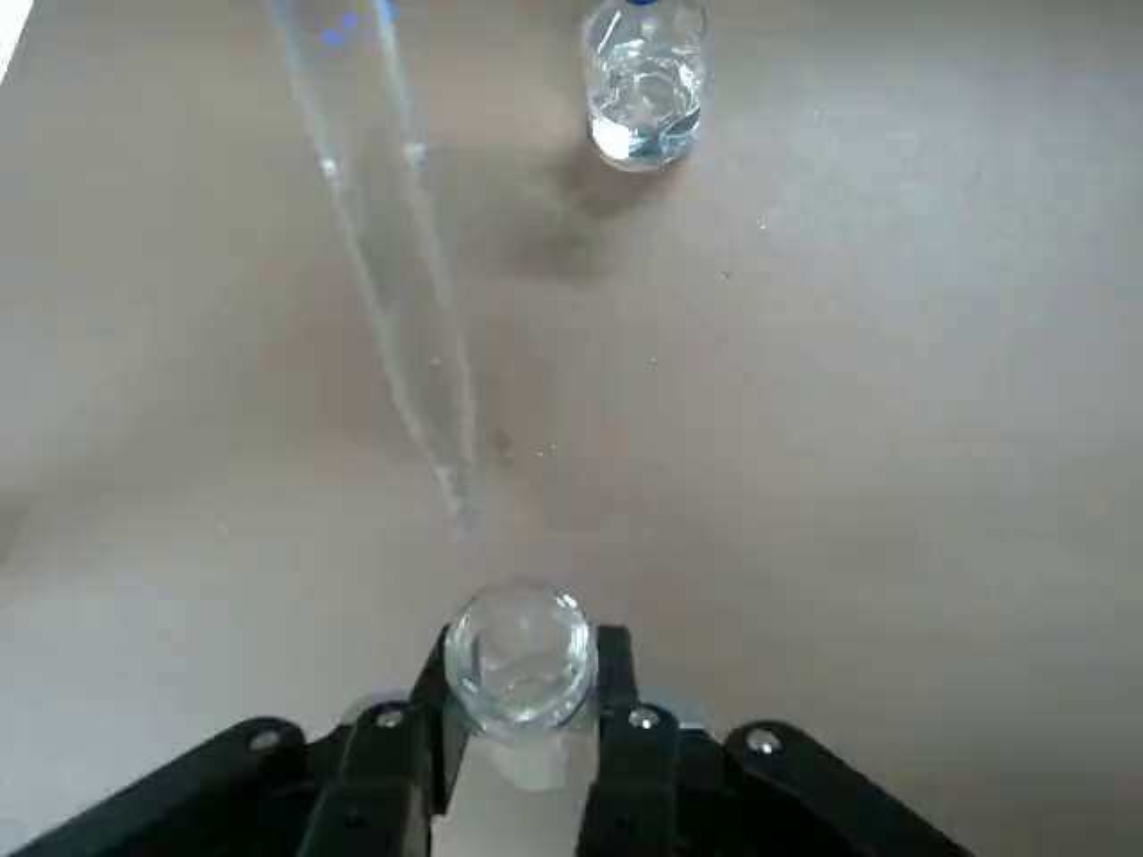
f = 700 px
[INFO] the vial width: 2.8 centimeters.
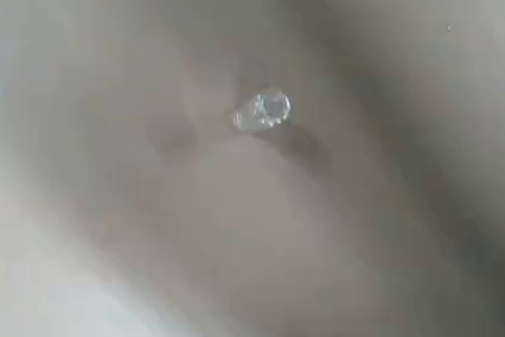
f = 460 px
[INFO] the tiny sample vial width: 3.4 centimeters.
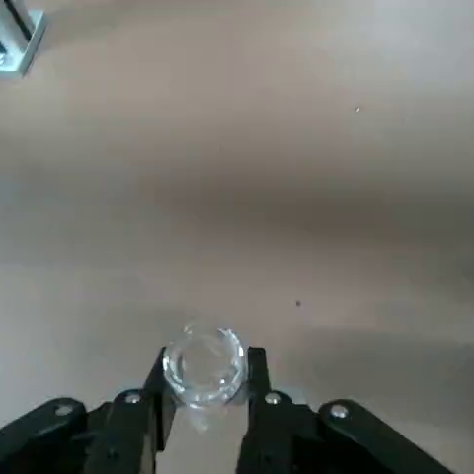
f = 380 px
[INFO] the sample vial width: 2.9 centimeters.
